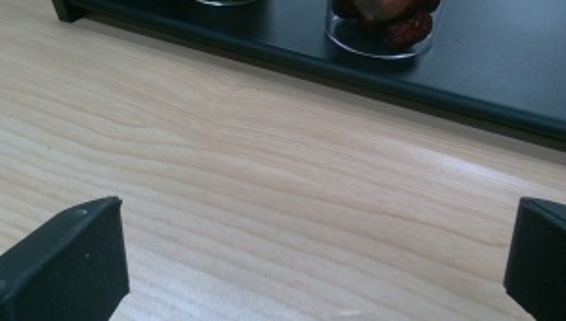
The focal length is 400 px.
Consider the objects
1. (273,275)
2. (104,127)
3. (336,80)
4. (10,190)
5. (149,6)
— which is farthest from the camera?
(149,6)

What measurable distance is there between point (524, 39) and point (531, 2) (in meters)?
0.058

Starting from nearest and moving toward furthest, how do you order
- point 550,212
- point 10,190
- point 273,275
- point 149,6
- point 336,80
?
point 550,212
point 273,275
point 10,190
point 336,80
point 149,6

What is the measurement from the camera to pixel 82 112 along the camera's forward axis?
7.59 inches

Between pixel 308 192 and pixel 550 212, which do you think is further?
pixel 308 192

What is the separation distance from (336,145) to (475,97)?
0.247 ft

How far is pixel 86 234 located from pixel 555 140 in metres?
0.202

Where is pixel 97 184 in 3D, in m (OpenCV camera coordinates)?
(-0.074, 0.010, 0.159)

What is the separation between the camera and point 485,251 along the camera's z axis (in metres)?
0.142

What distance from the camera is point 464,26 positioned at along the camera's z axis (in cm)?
25.2

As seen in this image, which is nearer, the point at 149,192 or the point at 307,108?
the point at 149,192

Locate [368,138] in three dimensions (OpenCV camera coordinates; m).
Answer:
(0.039, -0.010, 0.185)

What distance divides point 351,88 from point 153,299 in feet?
0.474

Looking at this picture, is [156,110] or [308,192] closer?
[308,192]

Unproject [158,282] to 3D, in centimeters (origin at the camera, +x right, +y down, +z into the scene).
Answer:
(-4.1, 4.0, 12.9)

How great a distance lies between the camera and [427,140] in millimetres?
186

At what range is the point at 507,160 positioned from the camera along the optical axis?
178mm

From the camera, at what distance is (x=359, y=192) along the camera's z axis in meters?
0.161

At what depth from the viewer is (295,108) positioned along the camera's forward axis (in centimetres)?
20.0

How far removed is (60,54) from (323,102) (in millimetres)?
152

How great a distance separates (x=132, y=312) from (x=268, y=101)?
0.392 ft

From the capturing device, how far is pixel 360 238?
0.474ft

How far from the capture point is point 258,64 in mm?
230
